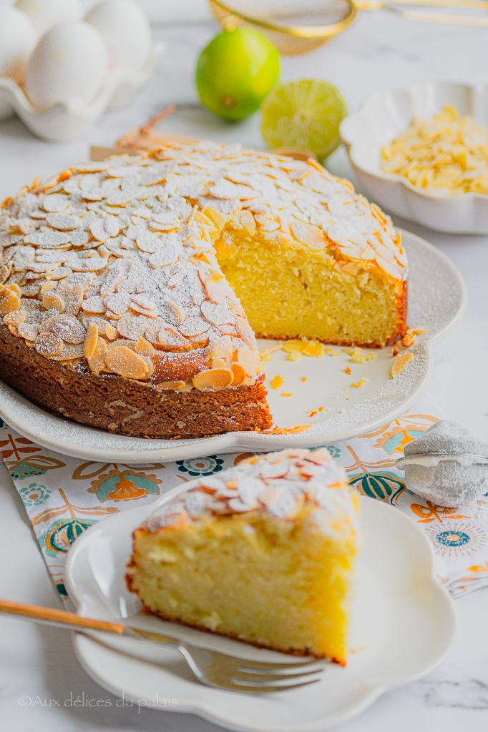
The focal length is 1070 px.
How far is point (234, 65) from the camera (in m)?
0.686
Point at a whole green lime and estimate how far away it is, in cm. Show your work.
Position in the image: (237, 72)
Opposite edges: (215, 114), (257, 31)
Apparent span = sqrt((257 - 215)^2 + (114 - 31)^2) = 93 px
Actual span ≈ 6.0 cm
Depth = focal length * actual span / apparent span = 1070 * 6.0 / 93 = 69.0 cm
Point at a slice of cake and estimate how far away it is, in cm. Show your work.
Position in the image: (255, 553)
Opposite edges: (128, 569), (357, 542)
Apparent span = sqrt((357 - 128)^2 + (569 - 542)^2) = 231 px
Actual span ≈ 8.5 cm
Depth = focal length * actual span / apparent span = 1070 * 8.5 / 231 = 39.4 cm
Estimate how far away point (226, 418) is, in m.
0.473
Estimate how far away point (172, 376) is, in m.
0.465
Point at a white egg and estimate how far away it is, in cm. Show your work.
Position in the image: (66, 65)
Opposite edges: (31, 101), (98, 32)
Apparent span = sqrt((98 - 31)^2 + (101 - 32)^2) = 96 px
Actual span ≈ 5.9 cm
Depth = focal length * actual span / apparent span = 1070 * 5.9 / 96 = 65.8 cm
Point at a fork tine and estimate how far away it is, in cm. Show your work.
Position in the image: (283, 665)
Opposite edges: (239, 666), (330, 663)
Apparent span = sqrt((330 - 239)^2 + (666 - 663)^2) = 91 px
Actual span ≈ 3.3 cm
Depth = focal length * actual span / apparent span = 1070 * 3.3 / 91 = 38.8 cm
